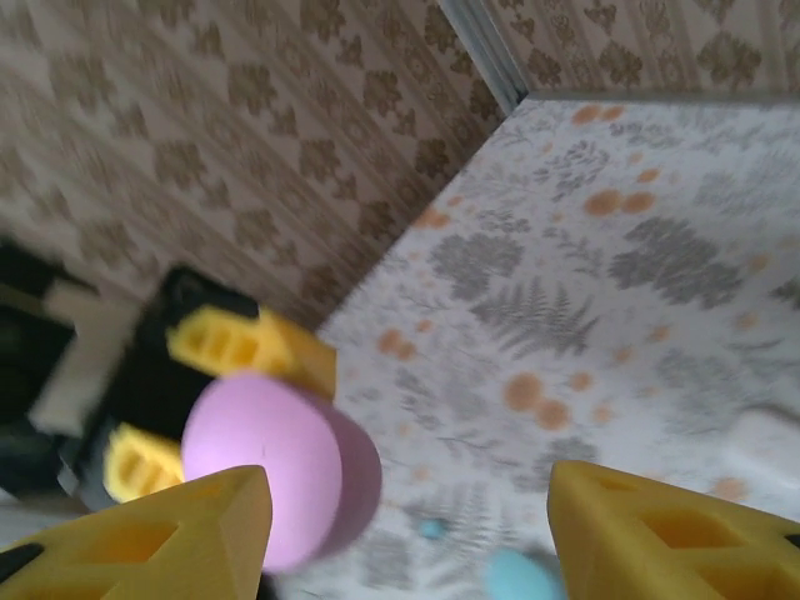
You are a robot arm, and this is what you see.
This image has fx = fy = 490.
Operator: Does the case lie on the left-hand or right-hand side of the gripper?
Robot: left
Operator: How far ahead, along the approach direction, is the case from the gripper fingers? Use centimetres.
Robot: about 2.1 cm
